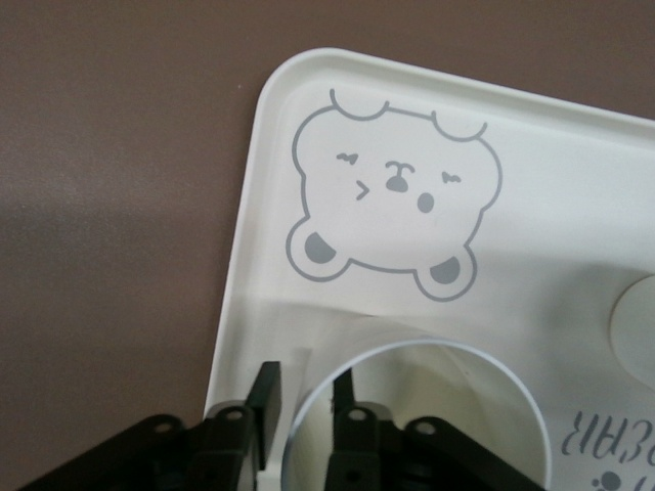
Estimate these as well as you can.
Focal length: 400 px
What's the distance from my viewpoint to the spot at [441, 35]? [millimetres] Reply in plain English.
From the look of it, the spot at [441, 35] is 194mm from the camera.
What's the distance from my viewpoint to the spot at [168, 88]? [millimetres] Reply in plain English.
From the look of it, the spot at [168, 88] is 182mm from the camera.
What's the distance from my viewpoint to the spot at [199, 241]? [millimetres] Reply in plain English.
From the look of it, the spot at [199, 241] is 185mm from the camera.
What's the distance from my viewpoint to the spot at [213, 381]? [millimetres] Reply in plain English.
From the look of it, the spot at [213, 381] is 178mm from the camera.
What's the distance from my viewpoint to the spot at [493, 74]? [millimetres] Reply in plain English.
From the look of it, the spot at [493, 74] is 197mm from the camera.
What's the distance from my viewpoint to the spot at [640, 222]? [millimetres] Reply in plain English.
From the look of it, the spot at [640, 222] is 203mm from the camera.
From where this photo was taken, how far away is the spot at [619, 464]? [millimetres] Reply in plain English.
Relative to the camera, the spot at [619, 464] sits at a depth of 207mm.
